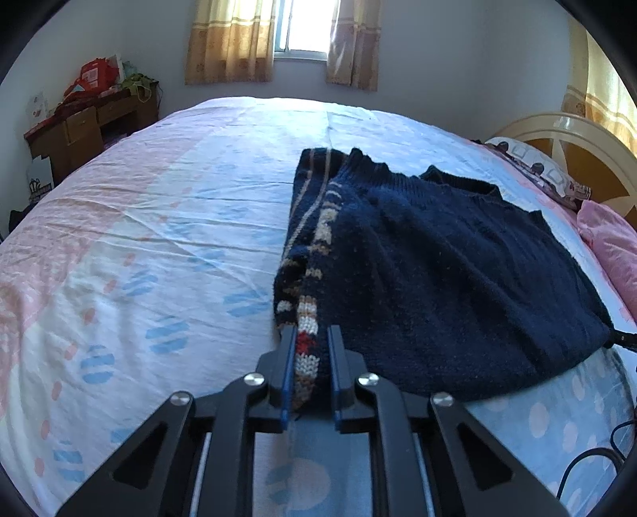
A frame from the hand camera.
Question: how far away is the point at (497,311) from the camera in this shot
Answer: 146 millimeters.

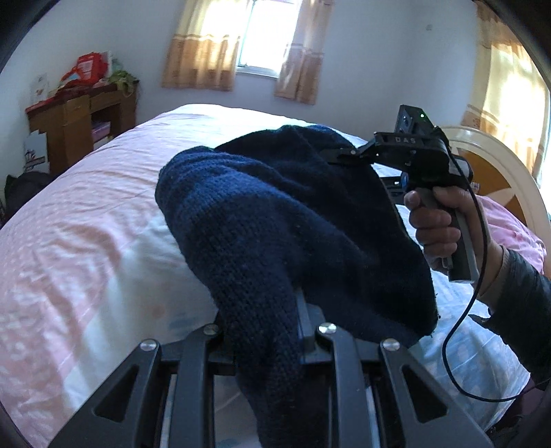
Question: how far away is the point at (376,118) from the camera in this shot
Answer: 1905 millimeters.

